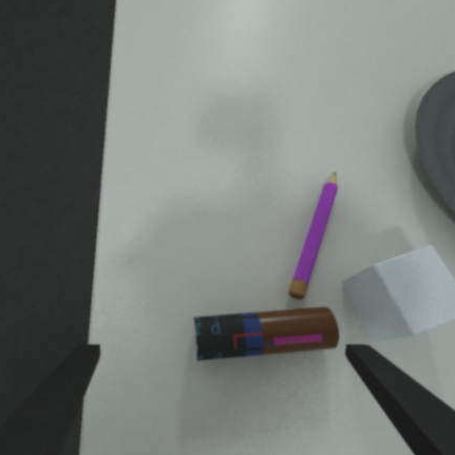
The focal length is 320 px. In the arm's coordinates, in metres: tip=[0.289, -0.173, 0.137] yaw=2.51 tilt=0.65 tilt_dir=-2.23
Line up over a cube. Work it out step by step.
Cube: at (406, 295)
Where the gripper would land if it went straight down: (208, 354)
Error right in the picture ≈ 0.092 m
Error up in the picture ≈ 0.025 m
Picture right, in the arm's axes = (cos(yaw), sin(yaw)) = (cos(2.51), sin(2.51)) = (-0.807, 0.590)
Picture up, in the arm's axes = (-sin(yaw), cos(yaw)) = (-0.590, -0.807)
Move = error right × picture right + error up × picture up = 0.092 × (-0.807, 0.590) + 0.025 × (-0.590, -0.807) = (-0.089, 0.034) m
Target = tip + move = (0.289, -0.173) + (-0.089, 0.034) = (0.200, -0.139) m
Distance to move = √((-0.089)² + 0.034²) = 0.095 m
Already lined up (within 0.02 m)? 0.095 ≥ 0.02, so no
